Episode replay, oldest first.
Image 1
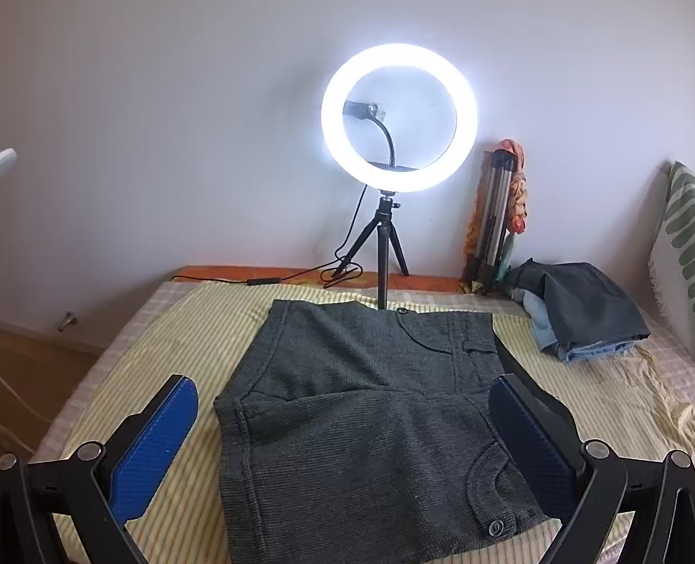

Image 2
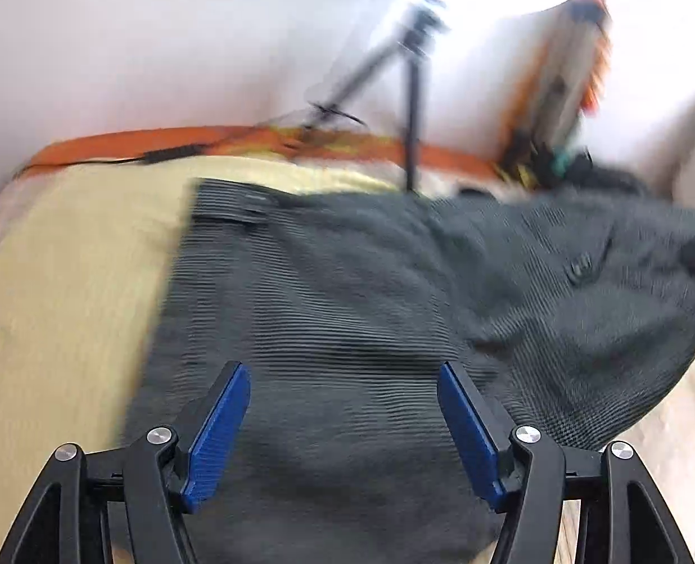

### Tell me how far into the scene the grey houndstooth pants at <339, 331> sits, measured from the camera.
Approx. 19.4 centimeters

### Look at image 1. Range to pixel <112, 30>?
Approx. 45.8 centimeters

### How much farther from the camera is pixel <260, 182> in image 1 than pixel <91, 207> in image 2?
41.4 centimeters

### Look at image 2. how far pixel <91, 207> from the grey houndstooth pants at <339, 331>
Approx. 23.7 centimeters

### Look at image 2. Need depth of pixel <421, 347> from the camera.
Approx. 19.1 centimeters

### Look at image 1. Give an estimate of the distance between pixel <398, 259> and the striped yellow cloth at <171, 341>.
Approx. 45.9 centimeters

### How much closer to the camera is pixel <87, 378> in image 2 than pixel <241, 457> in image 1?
14.3 centimeters

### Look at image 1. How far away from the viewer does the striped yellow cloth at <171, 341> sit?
Approx. 47.8 centimeters

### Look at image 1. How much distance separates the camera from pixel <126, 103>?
Approx. 54.9 centimeters

